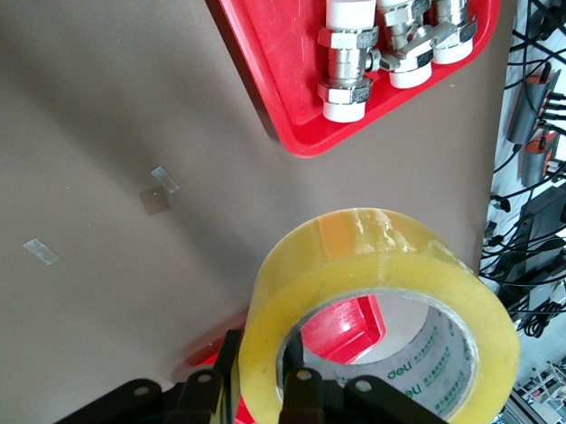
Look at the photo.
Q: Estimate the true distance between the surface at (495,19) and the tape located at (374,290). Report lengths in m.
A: It comes to 0.377 metres.
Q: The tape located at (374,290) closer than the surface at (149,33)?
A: yes
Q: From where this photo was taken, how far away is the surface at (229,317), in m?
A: That's 0.502 metres.
